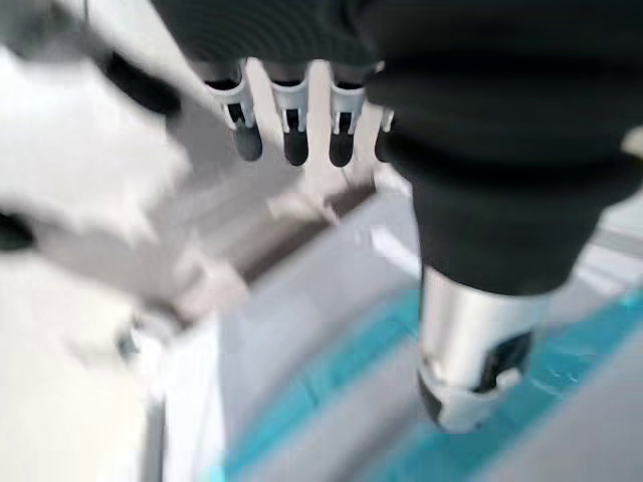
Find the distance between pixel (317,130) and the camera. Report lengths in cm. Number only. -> 59.3
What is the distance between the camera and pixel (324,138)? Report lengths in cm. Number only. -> 60.0
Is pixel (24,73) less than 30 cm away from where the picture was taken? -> Nope.
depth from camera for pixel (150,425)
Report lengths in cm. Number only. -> 35.5
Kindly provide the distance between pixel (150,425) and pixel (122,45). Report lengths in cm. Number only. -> 54.1
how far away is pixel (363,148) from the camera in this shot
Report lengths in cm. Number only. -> 62.6
